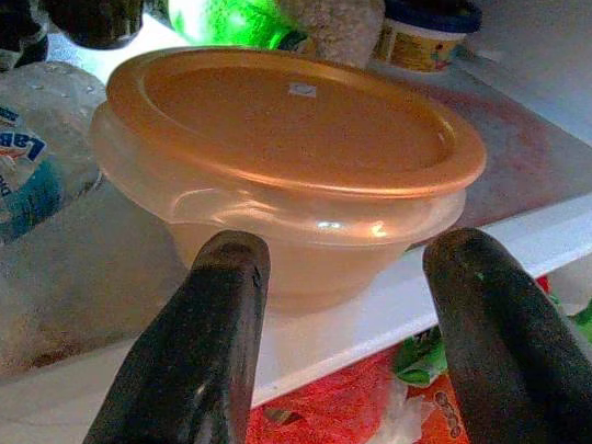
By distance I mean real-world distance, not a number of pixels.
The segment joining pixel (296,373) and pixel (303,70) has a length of 146 millimeters.
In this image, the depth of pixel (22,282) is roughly 143 millimeters.
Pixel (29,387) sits 127 millimeters from the camera.
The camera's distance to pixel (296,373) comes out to 148 millimeters.
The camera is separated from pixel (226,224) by 128 millimeters.
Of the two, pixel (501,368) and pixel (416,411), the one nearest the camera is pixel (501,368).
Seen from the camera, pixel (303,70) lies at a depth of 222 millimeters.
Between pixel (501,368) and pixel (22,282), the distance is 140 millimeters.
